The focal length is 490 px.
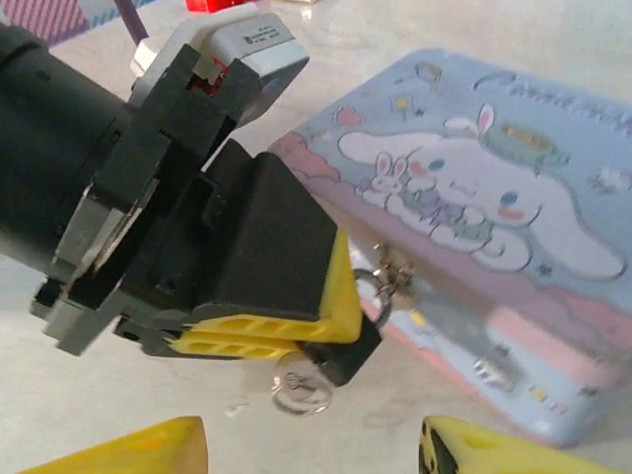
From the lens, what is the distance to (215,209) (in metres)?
0.14

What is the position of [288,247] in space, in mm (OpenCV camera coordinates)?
(-8, 3, 147)

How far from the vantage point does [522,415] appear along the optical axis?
0.647 ft

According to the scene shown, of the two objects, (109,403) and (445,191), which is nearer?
(445,191)

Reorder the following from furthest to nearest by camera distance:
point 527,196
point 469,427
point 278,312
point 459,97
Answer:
1. point 459,97
2. point 527,196
3. point 278,312
4. point 469,427

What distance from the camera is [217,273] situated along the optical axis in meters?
0.13

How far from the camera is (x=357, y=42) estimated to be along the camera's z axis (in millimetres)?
463

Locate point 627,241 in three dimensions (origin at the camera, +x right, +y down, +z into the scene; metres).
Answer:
(0.110, 0.002, 0.174)

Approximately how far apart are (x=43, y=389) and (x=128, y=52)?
0.39 meters

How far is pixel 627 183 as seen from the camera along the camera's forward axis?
19.1 cm

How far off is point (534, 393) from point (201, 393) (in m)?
0.15

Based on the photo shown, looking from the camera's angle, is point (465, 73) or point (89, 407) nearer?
point (89, 407)

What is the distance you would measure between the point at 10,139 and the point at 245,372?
6.13 inches

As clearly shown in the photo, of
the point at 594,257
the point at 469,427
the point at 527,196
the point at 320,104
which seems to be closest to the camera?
the point at 469,427

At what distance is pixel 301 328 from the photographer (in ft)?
0.50

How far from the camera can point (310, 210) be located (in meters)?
0.16

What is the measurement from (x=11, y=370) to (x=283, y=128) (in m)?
0.24

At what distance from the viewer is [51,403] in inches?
9.35

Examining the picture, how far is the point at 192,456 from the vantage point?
81 mm

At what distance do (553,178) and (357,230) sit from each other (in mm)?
81

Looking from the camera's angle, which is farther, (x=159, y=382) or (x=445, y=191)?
(x=159, y=382)

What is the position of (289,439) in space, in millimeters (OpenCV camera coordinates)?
(-12, 89, 210)
